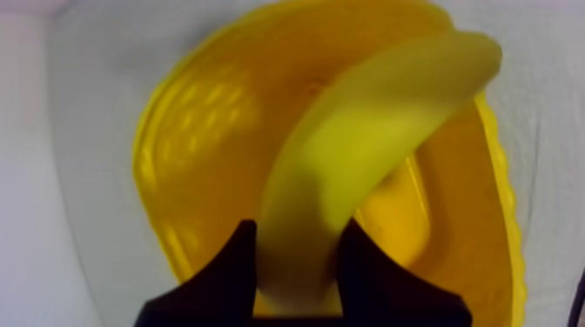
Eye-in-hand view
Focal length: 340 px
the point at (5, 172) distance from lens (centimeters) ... 32.8
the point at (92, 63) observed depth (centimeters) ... 32.0
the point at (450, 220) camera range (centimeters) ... 23.6
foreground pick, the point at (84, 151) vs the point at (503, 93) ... point at (503, 93)
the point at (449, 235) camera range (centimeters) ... 23.9
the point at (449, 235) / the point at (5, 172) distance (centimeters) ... 51.6
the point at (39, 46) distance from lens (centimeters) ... 35.1
